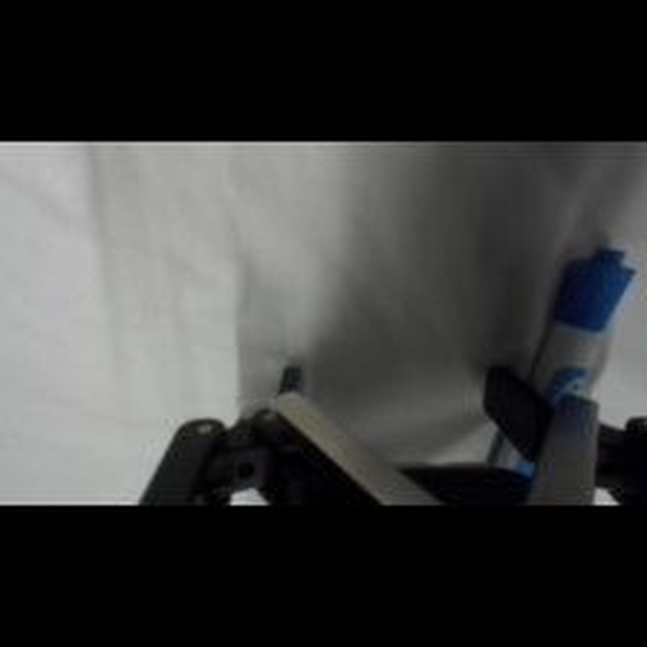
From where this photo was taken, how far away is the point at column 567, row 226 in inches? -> It's 5.1 inches away.
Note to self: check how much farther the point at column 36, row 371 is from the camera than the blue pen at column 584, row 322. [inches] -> 2.2 inches, approximately.
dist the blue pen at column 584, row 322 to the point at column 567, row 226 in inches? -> Straight line: 1.4 inches.
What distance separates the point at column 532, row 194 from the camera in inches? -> About 5.0 inches from the camera.
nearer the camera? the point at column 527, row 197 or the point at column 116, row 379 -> It looks like the point at column 527, row 197 is nearer.
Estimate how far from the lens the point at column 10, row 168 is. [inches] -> 6.0 inches.
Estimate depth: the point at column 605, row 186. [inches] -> About 4.8 inches from the camera.
